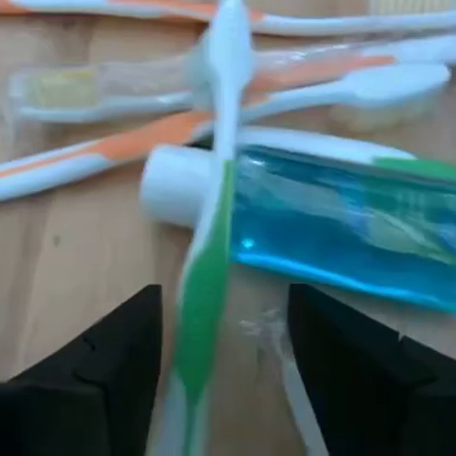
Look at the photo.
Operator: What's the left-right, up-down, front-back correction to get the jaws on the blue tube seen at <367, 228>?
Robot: right by 3.1 cm, up by 2.3 cm, back by 0.8 cm
